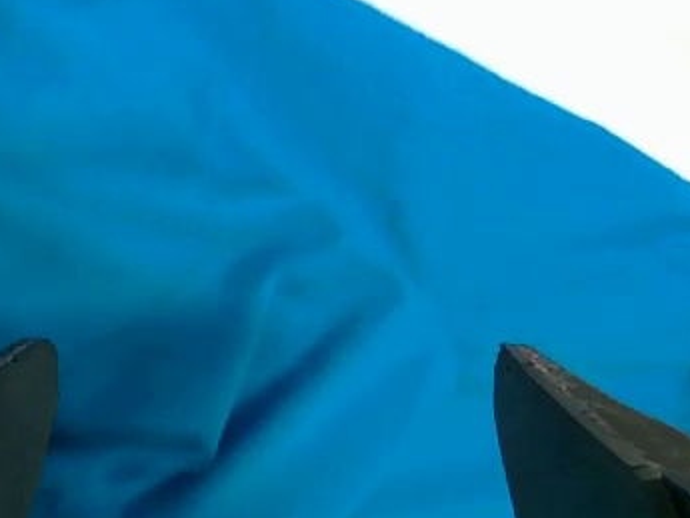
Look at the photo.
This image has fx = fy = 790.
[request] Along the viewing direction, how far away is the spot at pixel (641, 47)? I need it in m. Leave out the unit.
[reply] 0.331
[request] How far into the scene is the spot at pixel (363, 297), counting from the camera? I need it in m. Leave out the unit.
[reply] 0.258
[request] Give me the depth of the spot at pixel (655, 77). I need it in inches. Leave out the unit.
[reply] 13.5
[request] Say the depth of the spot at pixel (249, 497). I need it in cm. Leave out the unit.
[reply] 24.0
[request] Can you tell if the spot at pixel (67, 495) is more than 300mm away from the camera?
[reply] No
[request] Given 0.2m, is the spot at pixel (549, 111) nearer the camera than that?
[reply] No
